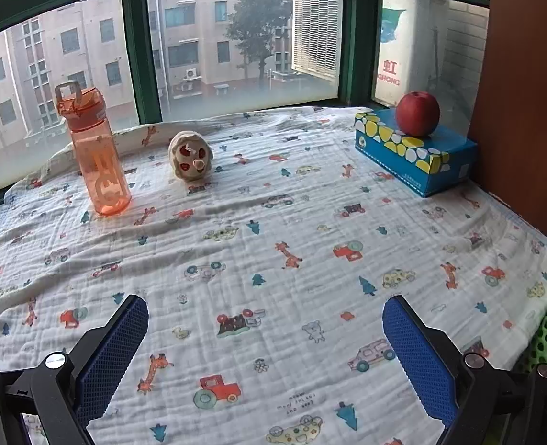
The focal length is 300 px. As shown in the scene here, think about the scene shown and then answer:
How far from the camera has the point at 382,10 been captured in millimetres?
686

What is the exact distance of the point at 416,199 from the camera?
47.4cm

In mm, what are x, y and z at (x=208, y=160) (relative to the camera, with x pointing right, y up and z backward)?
(-119, 113, -526)

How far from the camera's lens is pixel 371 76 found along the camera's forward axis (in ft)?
2.715

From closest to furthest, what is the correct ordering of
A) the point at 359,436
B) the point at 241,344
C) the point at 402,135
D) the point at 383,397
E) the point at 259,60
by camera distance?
the point at 359,436, the point at 383,397, the point at 241,344, the point at 402,135, the point at 259,60

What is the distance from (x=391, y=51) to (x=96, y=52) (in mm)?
983

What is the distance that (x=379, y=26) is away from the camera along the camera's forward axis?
721 mm

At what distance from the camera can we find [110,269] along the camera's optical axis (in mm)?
356

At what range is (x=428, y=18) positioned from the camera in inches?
30.66

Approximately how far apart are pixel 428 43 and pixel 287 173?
0.852 meters

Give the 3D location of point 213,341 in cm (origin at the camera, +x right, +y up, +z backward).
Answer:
(-6.2, -12.4, -28.6)

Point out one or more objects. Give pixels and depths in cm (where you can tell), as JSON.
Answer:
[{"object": "orange water bottle", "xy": [96, 160]}, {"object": "red apple", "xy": [418, 114], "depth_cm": 44.8}, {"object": "blue tissue box", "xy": [417, 153], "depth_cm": 44.8}, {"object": "small round plush toy", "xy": [191, 156], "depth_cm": 49.1}, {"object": "patterned cloth", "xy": [264, 241], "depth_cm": 40.5}]

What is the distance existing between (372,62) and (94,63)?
78.8 cm

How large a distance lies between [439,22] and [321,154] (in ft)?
2.794

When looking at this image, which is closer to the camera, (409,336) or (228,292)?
(409,336)

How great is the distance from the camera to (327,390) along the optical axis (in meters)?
0.242

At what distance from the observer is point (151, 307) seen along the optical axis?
12.47 inches

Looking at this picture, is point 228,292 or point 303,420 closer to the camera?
point 303,420
